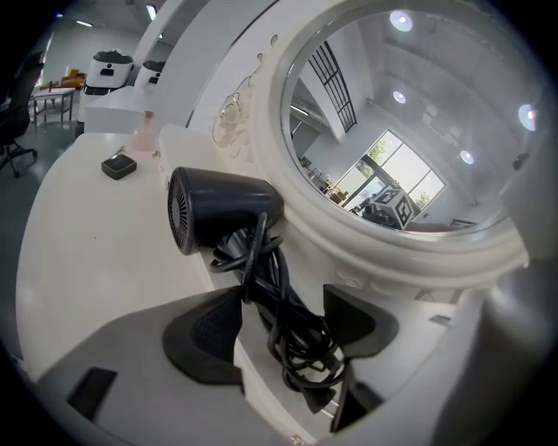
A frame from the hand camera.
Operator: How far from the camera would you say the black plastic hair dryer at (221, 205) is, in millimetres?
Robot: 112 millimetres.
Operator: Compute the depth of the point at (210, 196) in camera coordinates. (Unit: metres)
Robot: It's about 0.11 metres away.
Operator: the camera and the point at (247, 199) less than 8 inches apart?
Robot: Yes.
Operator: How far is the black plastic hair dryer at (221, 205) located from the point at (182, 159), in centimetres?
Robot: Straight line: 19 centimetres.
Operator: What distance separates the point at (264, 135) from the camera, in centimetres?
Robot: About 19 centimetres.
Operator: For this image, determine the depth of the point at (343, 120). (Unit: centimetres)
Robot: That's 337 centimetres.
